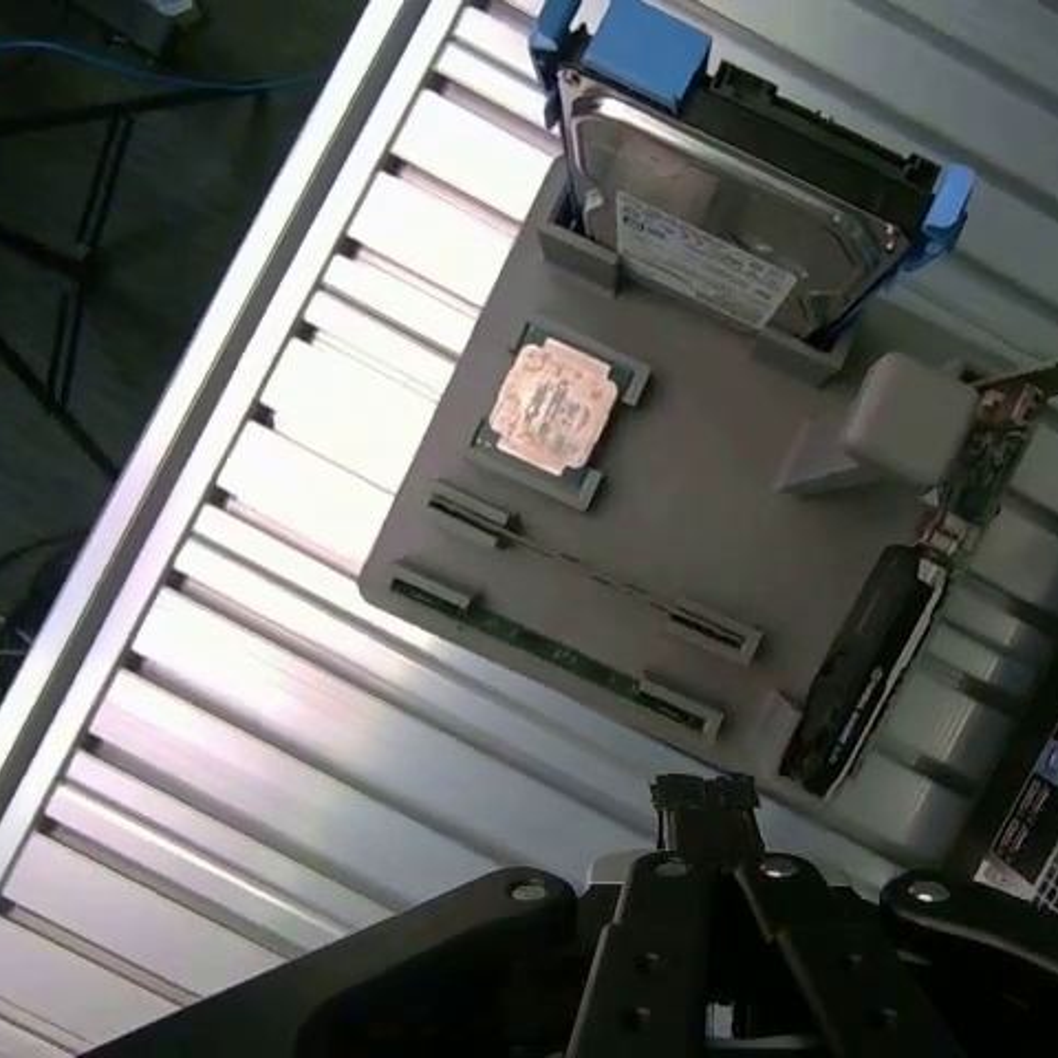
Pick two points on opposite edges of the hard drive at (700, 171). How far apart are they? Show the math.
True span ≈ 10.6 cm
Endpoints: (550, 93), (896, 274)
Span in the image = √((896 − 550)² + (274 − 93)²) = 390 px
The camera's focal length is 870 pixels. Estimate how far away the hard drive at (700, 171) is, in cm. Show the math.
Depth = focal length × true span ÷ span in the image = 870 × 10.6 ÷ 390 = 23.6 cm
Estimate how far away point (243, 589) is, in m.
0.37
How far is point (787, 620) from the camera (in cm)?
36.2
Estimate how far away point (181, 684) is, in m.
0.37
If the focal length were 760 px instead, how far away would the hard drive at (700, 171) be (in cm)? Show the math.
Depth = focal length × true span ÷ span in the image = 760 × 10.6 ÷ 390 = 20.7 cm
